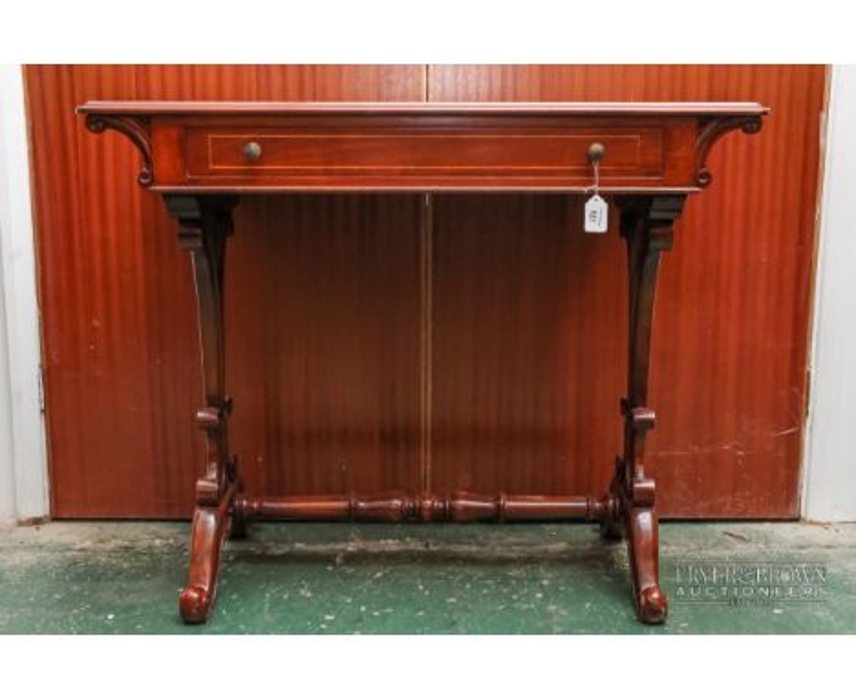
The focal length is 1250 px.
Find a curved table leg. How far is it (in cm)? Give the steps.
Position in the image: (635, 408)
Edge pixels: (639, 617), (642, 196)
Apparent span = sqrt((642 - 639)^2 + (617 - 196)^2) = 421 px
Physical span: about 62.3 cm
Depth = focal length * physical span / apparent span = 1250 * 62.3 / 421 = 185.0 cm
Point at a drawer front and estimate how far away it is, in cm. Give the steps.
Position in the image: (423, 152)
Edge pixels: (185, 152), (661, 152)
Apparent span = 661 - 185 = 476 px
Physical span: about 64.1 cm
Depth = focal length * physical span / apparent span = 1250 * 64.1 / 476 = 168.3 cm
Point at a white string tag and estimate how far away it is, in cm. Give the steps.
Position in the image: (597, 200)
Edge pixels: (597, 145), (597, 231)
Apparent span = 231 - 145 = 86 px
Physical span: about 11.6 cm
Depth = focal length * physical span / apparent span = 1250 * 11.6 / 86 = 168.6 cm
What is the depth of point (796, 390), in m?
2.129
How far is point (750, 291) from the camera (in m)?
2.101
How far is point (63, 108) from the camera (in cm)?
205.3
